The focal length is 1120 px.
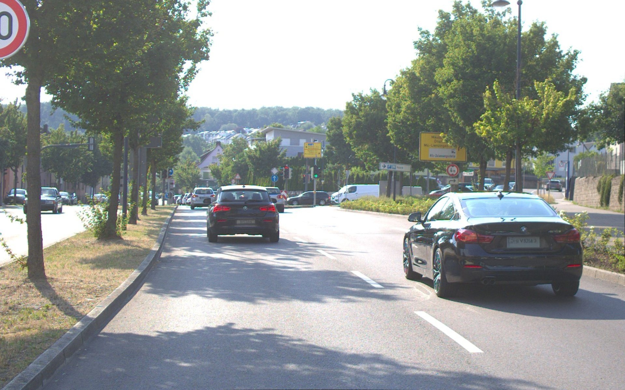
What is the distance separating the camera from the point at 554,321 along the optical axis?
1221 cm

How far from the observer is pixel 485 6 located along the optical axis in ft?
151

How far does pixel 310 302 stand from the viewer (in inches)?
557

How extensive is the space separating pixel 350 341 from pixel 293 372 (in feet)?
6.03

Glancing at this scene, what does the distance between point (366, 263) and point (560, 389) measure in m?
12.9

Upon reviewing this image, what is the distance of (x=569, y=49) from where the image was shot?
1425 inches

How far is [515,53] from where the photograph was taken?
35.4 metres

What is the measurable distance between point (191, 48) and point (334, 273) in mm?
9011

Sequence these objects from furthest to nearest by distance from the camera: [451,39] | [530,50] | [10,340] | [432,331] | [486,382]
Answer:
[451,39] → [530,50] → [432,331] → [10,340] → [486,382]

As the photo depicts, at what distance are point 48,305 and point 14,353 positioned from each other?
344cm

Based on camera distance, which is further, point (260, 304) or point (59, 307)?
point (260, 304)

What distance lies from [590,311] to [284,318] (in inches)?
146

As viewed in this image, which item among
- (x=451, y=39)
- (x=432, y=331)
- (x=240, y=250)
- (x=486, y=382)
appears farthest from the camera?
(x=451, y=39)

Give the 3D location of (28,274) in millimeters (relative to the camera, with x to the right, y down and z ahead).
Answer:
(-4128, 1212, 16352)

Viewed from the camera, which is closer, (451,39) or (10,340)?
(10,340)

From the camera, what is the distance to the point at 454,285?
1398cm

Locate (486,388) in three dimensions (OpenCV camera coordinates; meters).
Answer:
(1.30, 1.46, 8.26)

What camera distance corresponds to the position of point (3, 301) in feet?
40.8

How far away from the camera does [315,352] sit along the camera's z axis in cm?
989

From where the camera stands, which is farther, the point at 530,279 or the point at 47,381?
the point at 530,279

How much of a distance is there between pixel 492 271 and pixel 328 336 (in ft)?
10.5

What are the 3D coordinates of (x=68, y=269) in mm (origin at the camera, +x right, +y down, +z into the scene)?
(-3665, 1180, 16917)

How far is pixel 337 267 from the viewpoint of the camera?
19.7m
